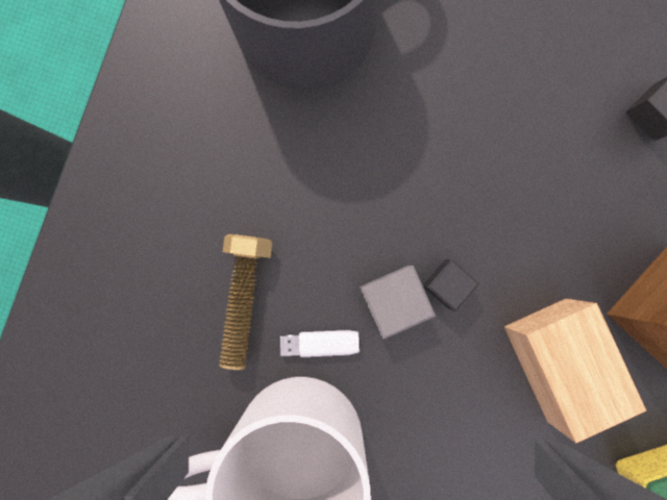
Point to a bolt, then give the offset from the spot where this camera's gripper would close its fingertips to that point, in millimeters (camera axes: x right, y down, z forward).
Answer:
(241,297), offset (-61, -30, 155)

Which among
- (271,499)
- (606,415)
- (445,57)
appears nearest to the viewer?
(606,415)

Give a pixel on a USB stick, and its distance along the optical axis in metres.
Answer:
(320,344), 0.309 metres

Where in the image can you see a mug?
[288,449]

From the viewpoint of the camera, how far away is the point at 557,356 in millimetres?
279

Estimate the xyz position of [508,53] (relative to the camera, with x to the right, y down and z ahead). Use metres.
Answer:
(0.111, -0.125, 0.322)

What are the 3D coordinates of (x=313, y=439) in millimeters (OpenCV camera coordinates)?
(-12, 115, 312)

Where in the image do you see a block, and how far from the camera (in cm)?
(397,301), 29.6 cm

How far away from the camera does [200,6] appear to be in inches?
12.78

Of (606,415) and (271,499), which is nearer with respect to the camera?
(606,415)

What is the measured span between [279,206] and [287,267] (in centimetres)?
3.8

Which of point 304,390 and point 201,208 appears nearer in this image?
point 304,390

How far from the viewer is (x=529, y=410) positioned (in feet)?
1.04

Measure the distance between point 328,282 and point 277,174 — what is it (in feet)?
0.25

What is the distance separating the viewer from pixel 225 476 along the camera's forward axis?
0.867 feet

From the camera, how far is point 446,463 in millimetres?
315

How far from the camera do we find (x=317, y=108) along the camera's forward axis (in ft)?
1.06

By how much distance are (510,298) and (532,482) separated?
115mm

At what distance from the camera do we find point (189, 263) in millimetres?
320

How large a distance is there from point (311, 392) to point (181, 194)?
0.477 feet

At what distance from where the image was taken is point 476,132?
0.32 metres
